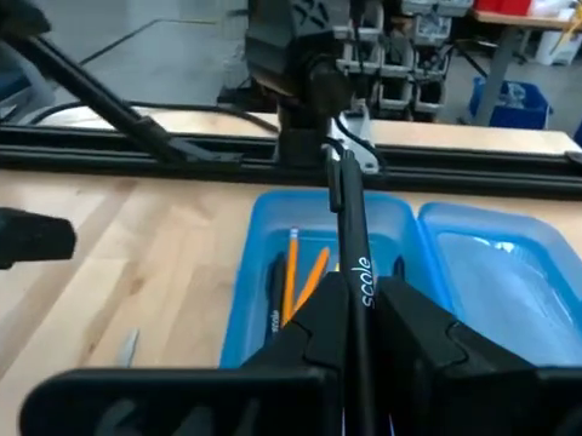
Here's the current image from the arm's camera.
camera depth of the surface at (313, 350) ... 2.5 inches
estimated 3D distance, the surface at (86, 84) to the black pen at (355, 262) ... 14.6 inches
distance from the surface at (313, 350) to the surface at (511, 38) ... 90.6 inches
the black pen at (355, 262) camera depth ... 4.1 inches
